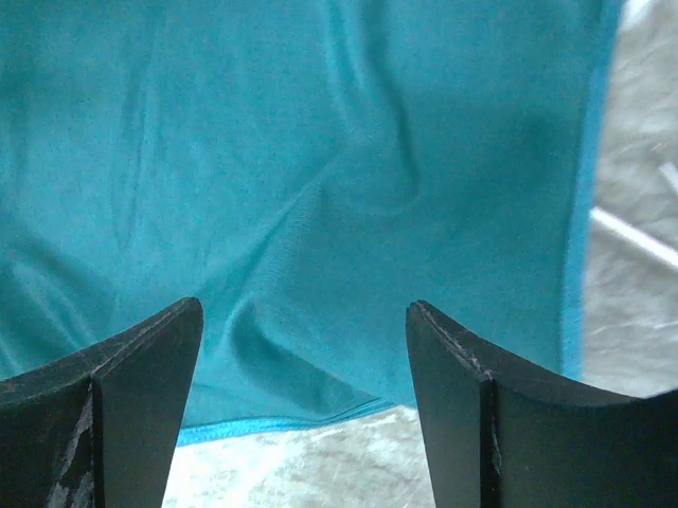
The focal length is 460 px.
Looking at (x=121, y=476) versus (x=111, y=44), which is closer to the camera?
(x=121, y=476)

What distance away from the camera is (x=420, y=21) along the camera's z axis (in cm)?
22.6

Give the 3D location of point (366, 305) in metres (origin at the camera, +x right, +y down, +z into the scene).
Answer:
(0.014, 0.027, 0.242)

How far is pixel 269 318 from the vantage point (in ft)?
0.792

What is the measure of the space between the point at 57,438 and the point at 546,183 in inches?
9.32

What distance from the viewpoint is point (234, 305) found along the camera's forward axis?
240mm

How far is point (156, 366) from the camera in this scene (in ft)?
0.352

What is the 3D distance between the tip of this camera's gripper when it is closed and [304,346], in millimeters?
99

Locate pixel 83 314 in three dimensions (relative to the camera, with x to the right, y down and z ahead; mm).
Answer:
(-136, 32, 238)

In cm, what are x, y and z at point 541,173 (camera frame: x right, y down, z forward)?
(10.4, -4.2, 23.9)

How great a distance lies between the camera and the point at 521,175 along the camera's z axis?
239mm

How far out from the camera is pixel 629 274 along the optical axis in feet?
0.803

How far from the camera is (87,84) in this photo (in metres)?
0.229

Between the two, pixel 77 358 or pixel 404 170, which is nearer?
pixel 77 358

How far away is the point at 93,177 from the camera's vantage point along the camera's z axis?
0.764ft

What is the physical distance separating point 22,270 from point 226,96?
14.1 centimetres

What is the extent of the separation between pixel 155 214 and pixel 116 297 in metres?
0.049

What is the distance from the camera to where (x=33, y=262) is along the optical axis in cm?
23.5

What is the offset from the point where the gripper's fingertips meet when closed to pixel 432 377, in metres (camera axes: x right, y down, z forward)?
(0.034, 0.012, -0.035)

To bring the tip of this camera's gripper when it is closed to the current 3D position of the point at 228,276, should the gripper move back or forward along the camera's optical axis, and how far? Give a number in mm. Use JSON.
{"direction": "forward", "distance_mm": 90}

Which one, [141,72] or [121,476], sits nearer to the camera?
[121,476]

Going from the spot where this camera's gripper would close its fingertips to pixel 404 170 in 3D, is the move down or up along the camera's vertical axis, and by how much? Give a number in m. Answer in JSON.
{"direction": "up", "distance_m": 0.061}

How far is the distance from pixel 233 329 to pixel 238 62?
137mm

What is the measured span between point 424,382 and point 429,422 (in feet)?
0.033

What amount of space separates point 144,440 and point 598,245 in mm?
233
